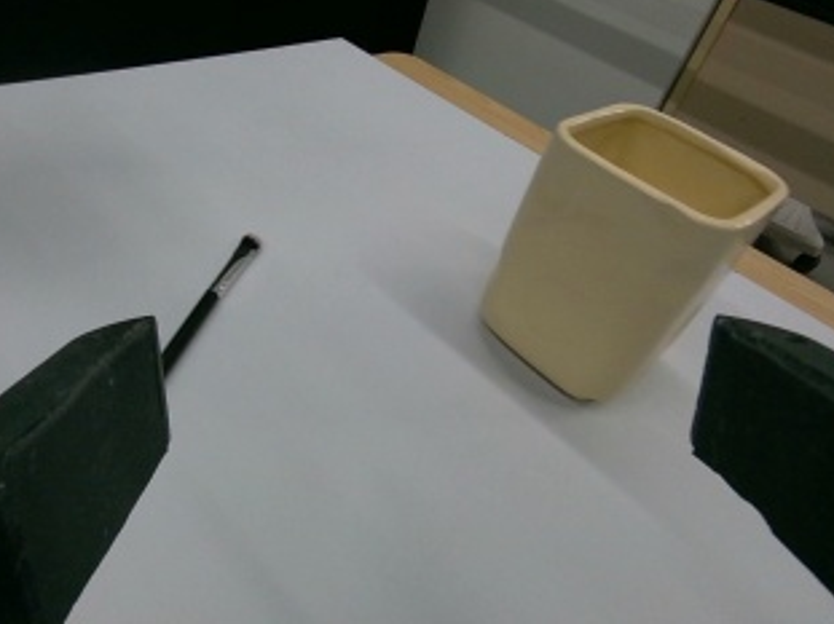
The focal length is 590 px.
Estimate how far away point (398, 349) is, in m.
0.277
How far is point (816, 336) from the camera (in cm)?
35.8
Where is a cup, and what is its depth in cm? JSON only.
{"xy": [650, 202], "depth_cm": 20.8}
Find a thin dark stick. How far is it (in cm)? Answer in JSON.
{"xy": [248, 247], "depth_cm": 30.8}
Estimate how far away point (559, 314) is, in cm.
25.5
